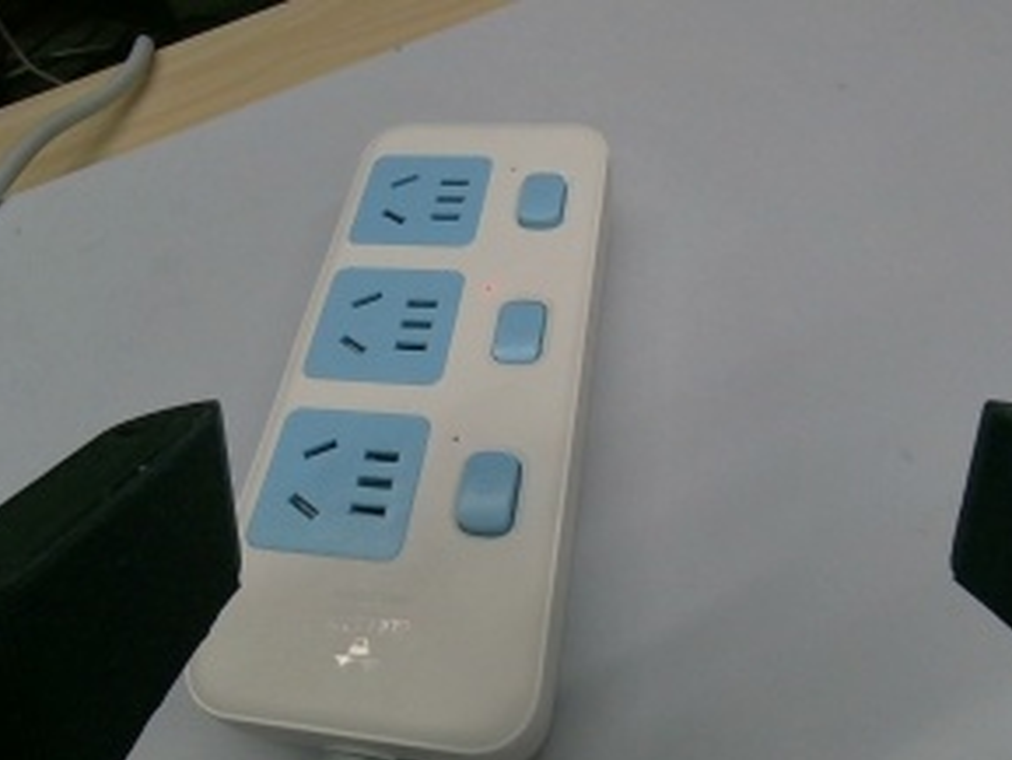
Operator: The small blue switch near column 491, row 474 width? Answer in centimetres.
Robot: In reality, the small blue switch near column 491, row 474 is 1.1 centimetres wide.
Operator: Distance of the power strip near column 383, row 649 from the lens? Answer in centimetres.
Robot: The power strip near column 383, row 649 sits 14.3 centimetres from the camera.
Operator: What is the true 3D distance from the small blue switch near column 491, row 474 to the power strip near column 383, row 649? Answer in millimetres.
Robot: As the crow flies, the small blue switch near column 491, row 474 to the power strip near column 383, row 649 is 40 millimetres.
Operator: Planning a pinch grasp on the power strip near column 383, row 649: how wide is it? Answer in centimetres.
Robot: Measured across, the power strip near column 383, row 649 comes to 7.2 centimetres.
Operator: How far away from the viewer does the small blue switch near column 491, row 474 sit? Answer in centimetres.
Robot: The distance from the camera to the small blue switch near column 491, row 474 is 15.7 centimetres.
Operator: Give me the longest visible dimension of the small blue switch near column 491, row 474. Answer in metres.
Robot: The span of the small blue switch near column 491, row 474 along its longest direction is 0.017 metres.
